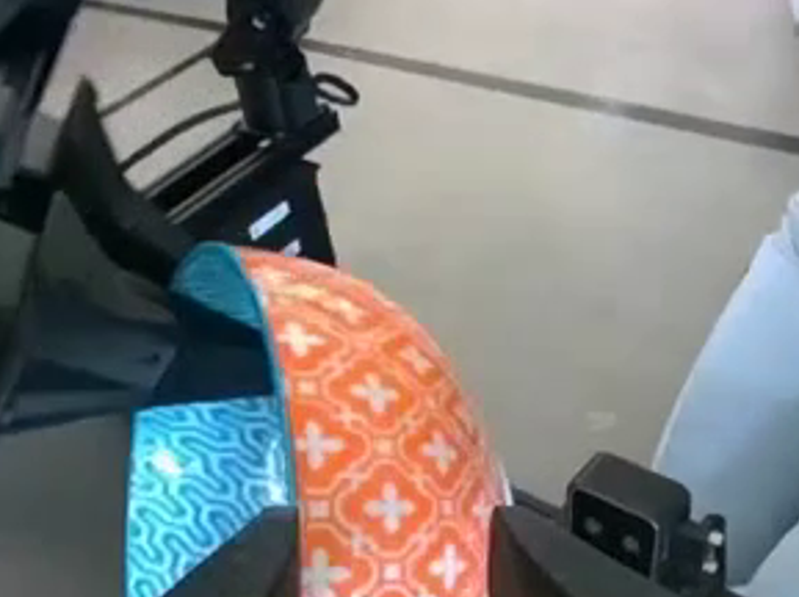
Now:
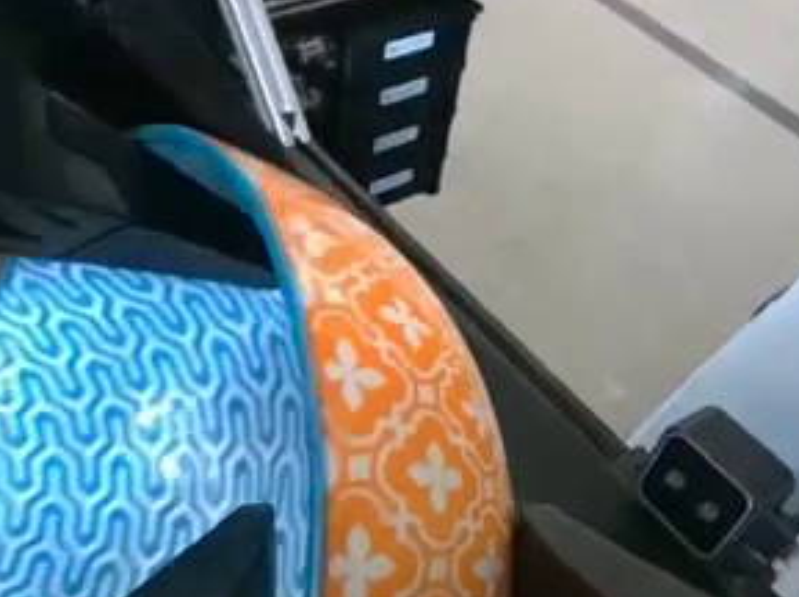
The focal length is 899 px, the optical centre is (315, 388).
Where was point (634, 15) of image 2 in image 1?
[491, 82]
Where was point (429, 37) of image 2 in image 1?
[284, 206]
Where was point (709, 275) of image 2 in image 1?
[648, 283]
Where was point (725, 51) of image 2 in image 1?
[583, 81]
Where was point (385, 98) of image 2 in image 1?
hidden
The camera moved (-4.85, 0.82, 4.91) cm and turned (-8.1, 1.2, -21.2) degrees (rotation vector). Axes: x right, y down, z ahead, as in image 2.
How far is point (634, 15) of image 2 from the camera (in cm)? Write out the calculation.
Same point in image 1: (491, 82)
Lens distortion: small
Without the rotation = (491, 82) rotated by (8.1, -1.2, 21.2) degrees = (608, 25)
Parallax in x = 608 - 634 = -26 px
Pixels from centre = 608 - 315 = 293 px
Depth = (focal length * move right - pixels from centre * move ahead) / parallax = (899 * (-4.85) - 293 * 4.91) / (-26) = (-4360.15 - 1438.63) / (-26) = -5798.78 / (-26) = 223.0 cm
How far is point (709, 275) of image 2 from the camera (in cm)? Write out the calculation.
Same point in image 1: (648, 283)
Lens distortion: small
Without the rotation = (648, 283) rotated by (8.1, -1.2, 21.2) degrees = (671, 283)
Parallax in x = 671 - 709 = -38 px
Pixels from centre = 671 - 315 = 356 px
Depth = (focal length * move right - pixels from centre * move ahead) / parallax = (899 * (-4.85) - 356 * 4.91) / (-38) = (-4360.15 - 1747.96) / (-38) = -6108.11 / (-38) = 160.7 cm
